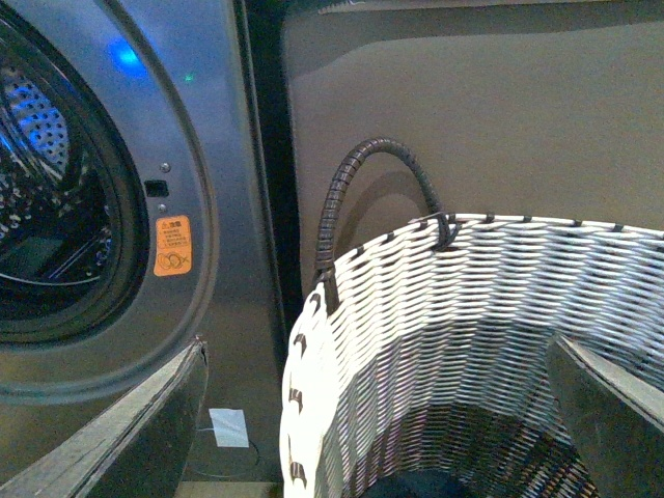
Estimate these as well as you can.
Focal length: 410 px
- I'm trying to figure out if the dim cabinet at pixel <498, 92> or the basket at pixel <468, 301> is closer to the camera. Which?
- The dim cabinet
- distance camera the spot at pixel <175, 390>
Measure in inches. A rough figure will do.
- 3 inches
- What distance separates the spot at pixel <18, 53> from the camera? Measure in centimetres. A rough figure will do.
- 30 centimetres
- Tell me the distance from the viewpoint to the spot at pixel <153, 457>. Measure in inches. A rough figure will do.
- 3 inches
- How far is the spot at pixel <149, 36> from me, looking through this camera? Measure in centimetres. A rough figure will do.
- 29 centimetres
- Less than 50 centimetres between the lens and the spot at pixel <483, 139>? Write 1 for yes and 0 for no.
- 1
